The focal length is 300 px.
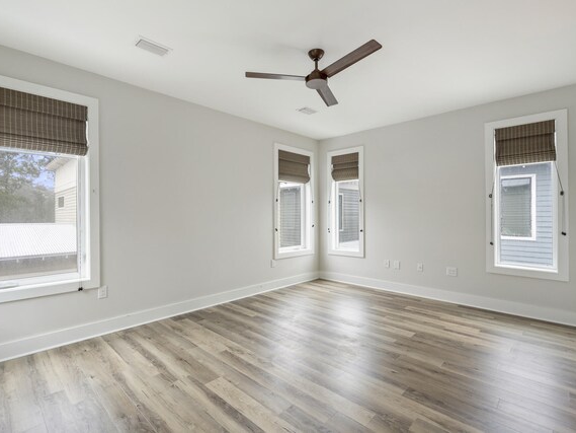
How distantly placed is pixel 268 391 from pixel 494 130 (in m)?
4.07

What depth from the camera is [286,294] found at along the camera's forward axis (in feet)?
15.2

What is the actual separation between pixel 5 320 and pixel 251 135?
355 centimetres

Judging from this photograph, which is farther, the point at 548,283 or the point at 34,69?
the point at 548,283

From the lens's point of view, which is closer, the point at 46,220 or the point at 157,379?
the point at 157,379

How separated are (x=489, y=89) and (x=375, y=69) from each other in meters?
1.58

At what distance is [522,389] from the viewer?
2.16 m

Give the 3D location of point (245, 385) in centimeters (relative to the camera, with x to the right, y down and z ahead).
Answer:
(-31, 122, 217)

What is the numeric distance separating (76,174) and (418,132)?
4.50 meters

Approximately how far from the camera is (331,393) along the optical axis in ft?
6.82

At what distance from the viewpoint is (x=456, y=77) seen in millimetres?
3256

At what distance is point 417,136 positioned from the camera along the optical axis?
4615mm

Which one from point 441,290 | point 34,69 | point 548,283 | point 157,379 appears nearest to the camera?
point 157,379

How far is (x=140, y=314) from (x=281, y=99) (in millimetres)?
3062

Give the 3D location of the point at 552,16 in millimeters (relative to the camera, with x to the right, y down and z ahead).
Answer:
(1937, -1464, 2274)

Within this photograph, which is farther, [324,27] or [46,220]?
[46,220]

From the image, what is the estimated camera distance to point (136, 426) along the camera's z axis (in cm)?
175

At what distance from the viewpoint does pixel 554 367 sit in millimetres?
2476

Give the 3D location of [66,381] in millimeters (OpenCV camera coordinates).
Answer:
(-1655, 1231, 2199)

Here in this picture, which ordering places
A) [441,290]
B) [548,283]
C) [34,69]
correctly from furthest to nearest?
1. [441,290]
2. [548,283]
3. [34,69]

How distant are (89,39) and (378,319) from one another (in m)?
3.94

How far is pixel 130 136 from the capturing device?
329 cm

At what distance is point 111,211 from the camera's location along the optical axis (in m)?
3.16
